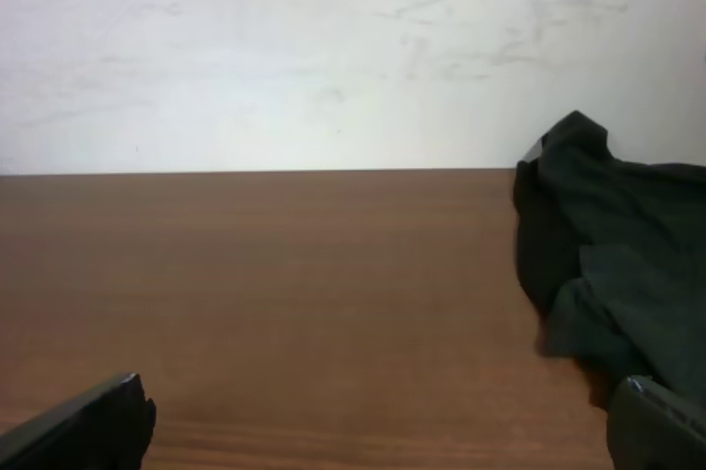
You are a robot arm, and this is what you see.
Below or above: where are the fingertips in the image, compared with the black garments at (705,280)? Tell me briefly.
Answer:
The fingertips appear below the black garments at (705,280) in the image.
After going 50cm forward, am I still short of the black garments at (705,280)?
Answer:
No.
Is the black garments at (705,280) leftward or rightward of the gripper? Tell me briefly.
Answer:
Right!
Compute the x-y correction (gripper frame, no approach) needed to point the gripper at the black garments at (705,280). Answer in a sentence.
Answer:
You'd move 23.8cm right and 12.1cm down.
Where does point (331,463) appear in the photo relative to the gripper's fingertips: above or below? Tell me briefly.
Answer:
In the photo, point (331,463) is below the gripper's fingertips.
